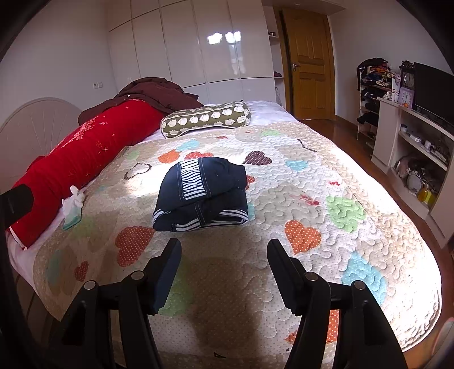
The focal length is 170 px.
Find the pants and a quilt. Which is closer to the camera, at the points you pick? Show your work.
Pants: at (201, 192), depth ≈ 27.3 cm
Quilt: at (326, 255), depth ≈ 19.9 cm
Compare the depths: 19.9 < 27.3
Answer: quilt
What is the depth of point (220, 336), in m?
0.147
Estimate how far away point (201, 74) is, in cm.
176.0
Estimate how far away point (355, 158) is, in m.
1.417
